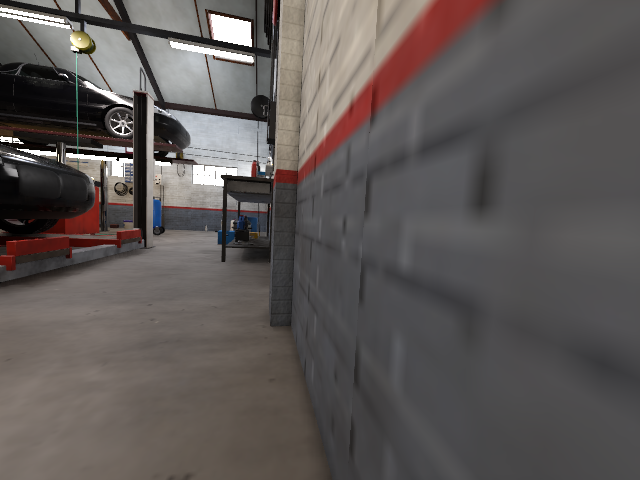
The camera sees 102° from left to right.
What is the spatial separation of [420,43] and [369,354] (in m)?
0.388

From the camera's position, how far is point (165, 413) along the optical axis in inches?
26.71

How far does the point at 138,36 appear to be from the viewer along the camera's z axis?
19.985 feet

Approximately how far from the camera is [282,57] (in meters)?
1.167

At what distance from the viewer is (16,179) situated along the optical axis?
6.836 feet

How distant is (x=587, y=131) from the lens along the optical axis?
131 millimetres

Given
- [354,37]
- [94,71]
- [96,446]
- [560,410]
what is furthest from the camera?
[94,71]

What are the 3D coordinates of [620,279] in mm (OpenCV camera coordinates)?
(135, 18, 117)

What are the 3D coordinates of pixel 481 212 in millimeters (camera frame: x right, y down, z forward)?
(119, -20, 192)

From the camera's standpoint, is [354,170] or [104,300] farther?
[104,300]

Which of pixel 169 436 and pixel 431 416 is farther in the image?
pixel 169 436

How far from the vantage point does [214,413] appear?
687 mm

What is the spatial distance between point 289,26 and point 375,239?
1.260m

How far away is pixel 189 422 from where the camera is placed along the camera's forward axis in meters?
0.653

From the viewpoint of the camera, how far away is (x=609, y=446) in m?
0.118

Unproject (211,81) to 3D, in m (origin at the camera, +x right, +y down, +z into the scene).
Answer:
(-3.035, -4.434, 7.272)

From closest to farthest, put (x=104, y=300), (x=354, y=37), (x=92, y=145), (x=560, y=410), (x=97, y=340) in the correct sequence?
(x=560, y=410), (x=354, y=37), (x=97, y=340), (x=104, y=300), (x=92, y=145)

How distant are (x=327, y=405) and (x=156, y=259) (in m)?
2.963

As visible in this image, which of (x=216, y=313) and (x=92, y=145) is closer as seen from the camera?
(x=216, y=313)

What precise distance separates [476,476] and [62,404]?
3.215ft

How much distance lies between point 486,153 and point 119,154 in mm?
8063

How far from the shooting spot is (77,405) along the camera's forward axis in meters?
0.690

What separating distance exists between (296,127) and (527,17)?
1136 millimetres
